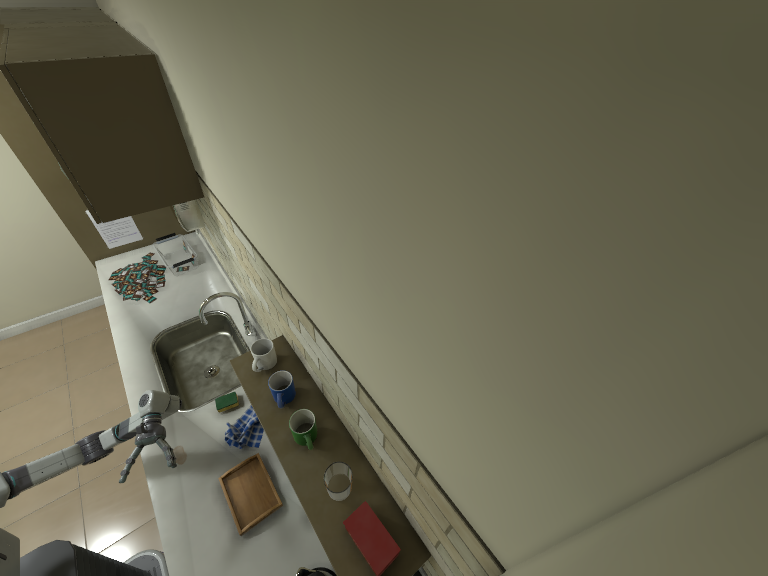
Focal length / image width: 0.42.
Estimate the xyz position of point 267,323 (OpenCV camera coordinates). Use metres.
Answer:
(-0.557, 0.170, 1.622)

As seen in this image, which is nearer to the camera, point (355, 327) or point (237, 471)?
point (355, 327)

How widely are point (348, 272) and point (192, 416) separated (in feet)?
4.679

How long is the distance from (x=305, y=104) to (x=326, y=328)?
534mm

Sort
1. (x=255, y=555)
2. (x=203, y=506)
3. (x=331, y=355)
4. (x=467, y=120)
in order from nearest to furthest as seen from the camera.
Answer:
1. (x=467, y=120)
2. (x=331, y=355)
3. (x=255, y=555)
4. (x=203, y=506)

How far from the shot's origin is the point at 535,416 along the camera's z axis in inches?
14.51

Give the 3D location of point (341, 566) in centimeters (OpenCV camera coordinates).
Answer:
(-10.9, 71.3, 86.8)

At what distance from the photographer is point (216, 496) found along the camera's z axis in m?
1.362

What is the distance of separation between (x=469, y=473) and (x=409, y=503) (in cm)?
41.4

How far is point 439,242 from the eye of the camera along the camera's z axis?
1.259 feet

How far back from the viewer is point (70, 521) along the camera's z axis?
79.32 inches

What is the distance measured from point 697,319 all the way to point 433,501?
674 mm

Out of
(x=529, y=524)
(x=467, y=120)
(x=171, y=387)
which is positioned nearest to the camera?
(x=467, y=120)

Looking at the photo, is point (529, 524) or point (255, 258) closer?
point (529, 524)

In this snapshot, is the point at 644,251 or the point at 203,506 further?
the point at 203,506

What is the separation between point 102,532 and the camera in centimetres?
198.4

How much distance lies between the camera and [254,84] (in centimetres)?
63.3

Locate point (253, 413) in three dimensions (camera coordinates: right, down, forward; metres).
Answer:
(-0.613, 0.590, 1.595)

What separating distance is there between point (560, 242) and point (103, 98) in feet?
5.399

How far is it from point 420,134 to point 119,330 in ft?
7.393

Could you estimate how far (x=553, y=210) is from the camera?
261 millimetres

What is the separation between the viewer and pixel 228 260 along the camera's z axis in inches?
73.58

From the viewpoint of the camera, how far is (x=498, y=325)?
35.9 cm
